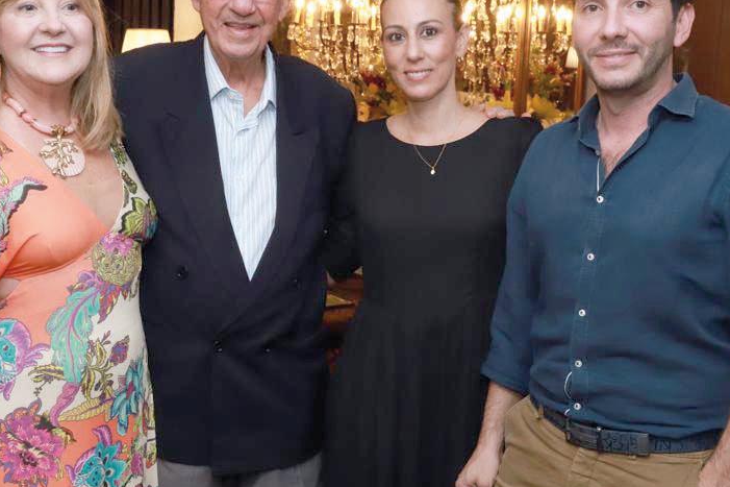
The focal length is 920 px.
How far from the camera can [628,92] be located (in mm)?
1566

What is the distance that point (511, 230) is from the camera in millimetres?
1771

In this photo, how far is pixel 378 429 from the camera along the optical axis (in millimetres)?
1940

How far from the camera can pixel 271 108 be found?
198 cm

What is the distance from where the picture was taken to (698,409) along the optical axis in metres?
1.48

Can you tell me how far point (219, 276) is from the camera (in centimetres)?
185

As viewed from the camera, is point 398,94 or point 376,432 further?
point 398,94

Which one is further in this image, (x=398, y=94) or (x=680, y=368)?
(x=398, y=94)

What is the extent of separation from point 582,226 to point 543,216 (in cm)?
9

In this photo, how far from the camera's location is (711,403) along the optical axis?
4.88 ft

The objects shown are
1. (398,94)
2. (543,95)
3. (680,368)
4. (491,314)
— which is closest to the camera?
(680,368)

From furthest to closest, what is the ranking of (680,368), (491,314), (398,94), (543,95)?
(543,95) → (398,94) → (491,314) → (680,368)

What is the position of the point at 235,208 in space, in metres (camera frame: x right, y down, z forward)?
(-0.27, -0.07, 1.90)

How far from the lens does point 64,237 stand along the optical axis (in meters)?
1.57

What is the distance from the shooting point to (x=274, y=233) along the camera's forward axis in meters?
1.90

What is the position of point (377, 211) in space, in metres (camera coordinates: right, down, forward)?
(0.03, -0.07, 1.93)

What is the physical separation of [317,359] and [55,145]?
2.40ft

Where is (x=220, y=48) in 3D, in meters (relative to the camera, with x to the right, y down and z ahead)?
(-0.30, -0.41, 1.91)

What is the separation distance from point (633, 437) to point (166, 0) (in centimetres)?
980

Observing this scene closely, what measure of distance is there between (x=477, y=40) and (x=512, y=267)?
4178 mm

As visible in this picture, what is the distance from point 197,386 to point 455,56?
893 mm

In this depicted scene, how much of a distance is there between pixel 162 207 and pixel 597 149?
0.85m

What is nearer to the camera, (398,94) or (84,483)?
(84,483)
